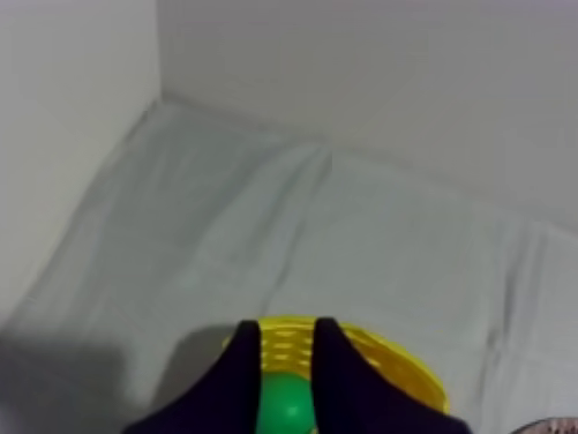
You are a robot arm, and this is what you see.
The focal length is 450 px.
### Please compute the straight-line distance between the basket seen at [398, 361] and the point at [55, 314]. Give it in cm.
35.8

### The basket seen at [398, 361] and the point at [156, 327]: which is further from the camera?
point at [156, 327]

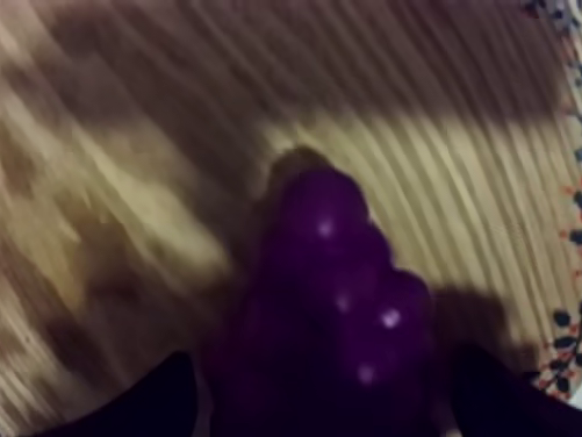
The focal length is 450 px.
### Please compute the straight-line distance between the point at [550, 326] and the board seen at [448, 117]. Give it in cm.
8.0

